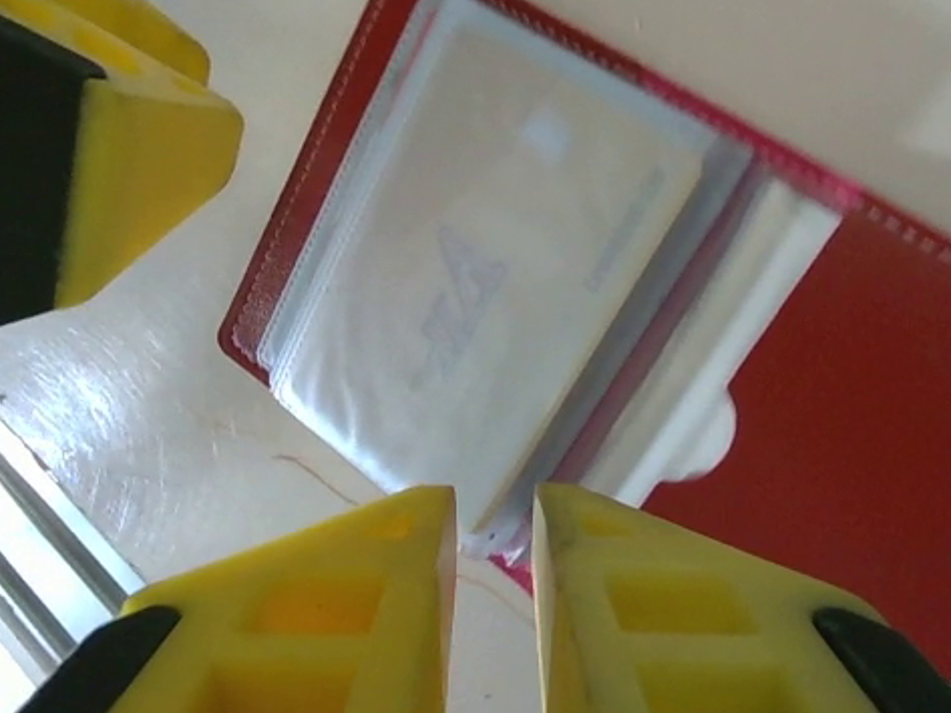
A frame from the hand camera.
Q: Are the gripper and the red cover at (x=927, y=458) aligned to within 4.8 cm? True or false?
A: false
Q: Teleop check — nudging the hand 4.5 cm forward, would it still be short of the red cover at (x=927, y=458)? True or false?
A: false
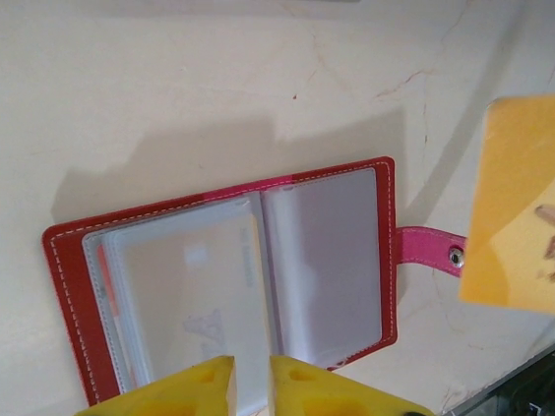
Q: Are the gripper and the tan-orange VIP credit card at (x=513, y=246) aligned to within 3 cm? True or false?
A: false
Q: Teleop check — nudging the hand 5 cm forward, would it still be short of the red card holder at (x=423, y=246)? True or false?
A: true
